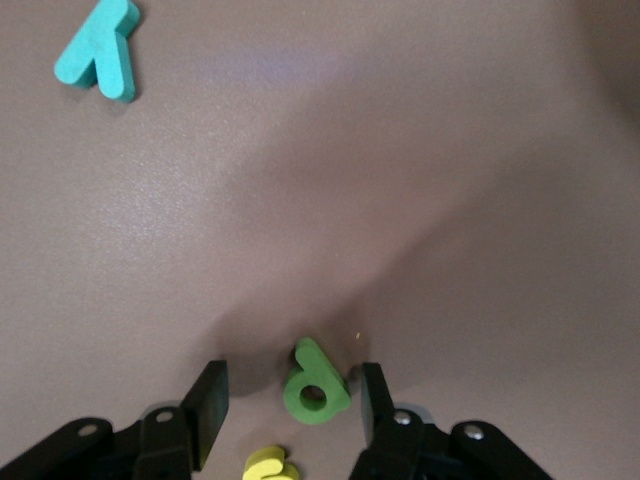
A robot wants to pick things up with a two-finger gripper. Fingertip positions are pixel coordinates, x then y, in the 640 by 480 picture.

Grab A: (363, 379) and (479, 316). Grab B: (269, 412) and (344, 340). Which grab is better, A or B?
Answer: B

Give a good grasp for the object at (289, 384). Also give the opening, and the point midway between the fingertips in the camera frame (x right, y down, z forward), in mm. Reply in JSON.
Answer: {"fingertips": [[261, 409], [357, 350]], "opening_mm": 47, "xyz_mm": [-6, 56, 157]}

